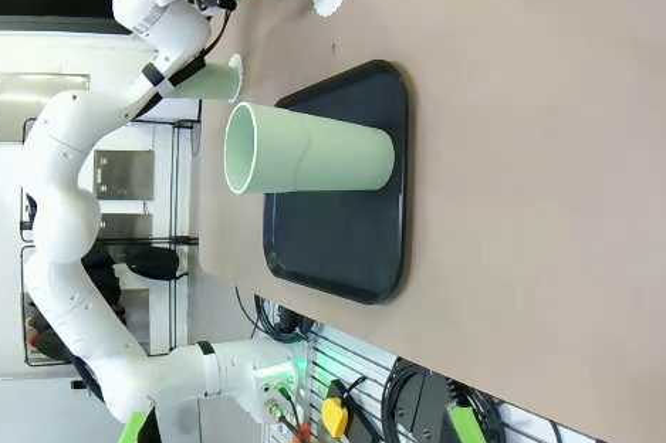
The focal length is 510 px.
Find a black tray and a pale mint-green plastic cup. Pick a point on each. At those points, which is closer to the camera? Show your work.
Black tray: pixel (331, 242), depth ≈ 63.7 cm
Pale mint-green plastic cup: pixel (280, 151), depth ≈ 44.8 cm
Depths: 44.8 < 63.7
Closer: pale mint-green plastic cup
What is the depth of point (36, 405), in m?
3.897
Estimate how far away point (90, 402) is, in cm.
406.5
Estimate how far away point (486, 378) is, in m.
0.407
